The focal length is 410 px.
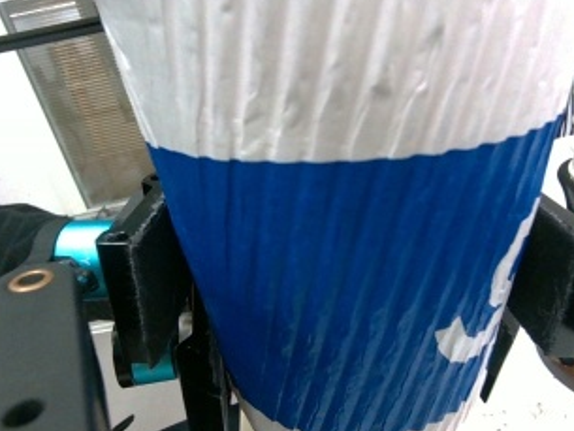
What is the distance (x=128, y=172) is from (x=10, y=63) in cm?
79.0

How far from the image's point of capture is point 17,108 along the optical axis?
2226mm

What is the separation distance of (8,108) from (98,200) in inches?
26.04

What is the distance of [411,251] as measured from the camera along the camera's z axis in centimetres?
6.2

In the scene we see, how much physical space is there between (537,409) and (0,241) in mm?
389

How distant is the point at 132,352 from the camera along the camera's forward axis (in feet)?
0.27

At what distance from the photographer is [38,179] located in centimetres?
238.2

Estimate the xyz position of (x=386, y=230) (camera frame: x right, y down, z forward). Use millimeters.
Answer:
(15, 2, 60)

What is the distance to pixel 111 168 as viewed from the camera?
2.46 m

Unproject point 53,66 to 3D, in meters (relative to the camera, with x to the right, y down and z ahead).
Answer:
(-1.230, -0.786, 2.190)

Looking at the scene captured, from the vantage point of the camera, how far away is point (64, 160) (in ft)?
7.83

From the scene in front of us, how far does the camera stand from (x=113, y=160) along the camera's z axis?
2.44 m

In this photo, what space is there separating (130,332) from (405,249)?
0.05m

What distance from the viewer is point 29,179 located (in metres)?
2.37

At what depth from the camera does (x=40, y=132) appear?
229.4 cm

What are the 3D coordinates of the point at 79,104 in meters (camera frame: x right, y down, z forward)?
(-1.136, -0.612, 2.281)

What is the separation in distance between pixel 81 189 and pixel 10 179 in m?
0.36
